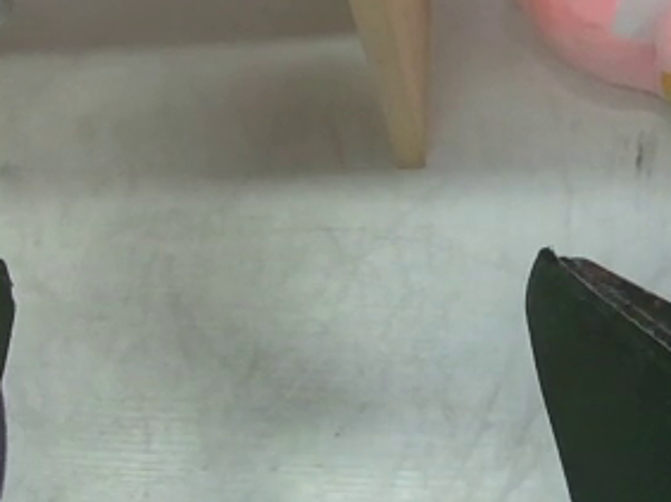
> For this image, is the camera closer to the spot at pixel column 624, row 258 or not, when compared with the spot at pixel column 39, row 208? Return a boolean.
true
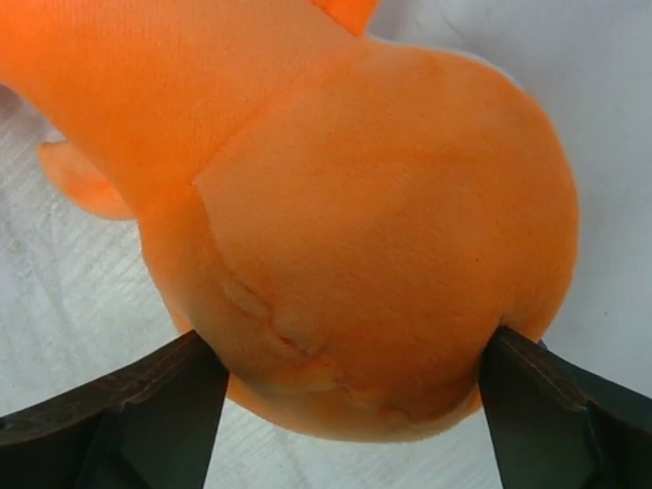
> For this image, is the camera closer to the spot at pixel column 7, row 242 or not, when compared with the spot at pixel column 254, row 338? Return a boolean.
false
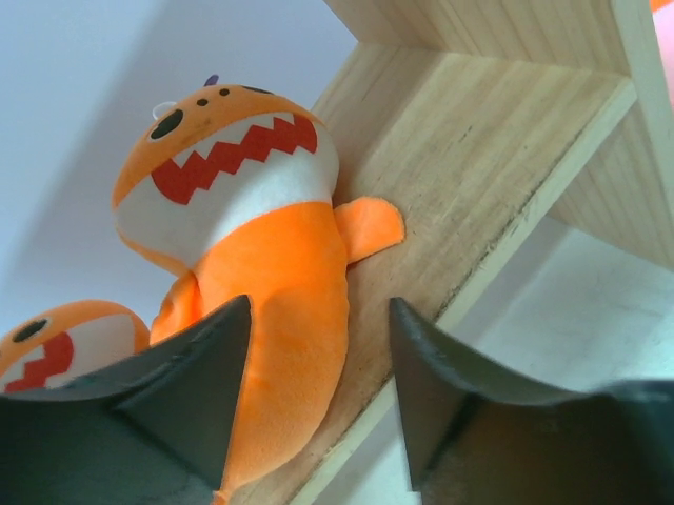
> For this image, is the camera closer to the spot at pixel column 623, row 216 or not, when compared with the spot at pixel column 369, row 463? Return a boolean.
true
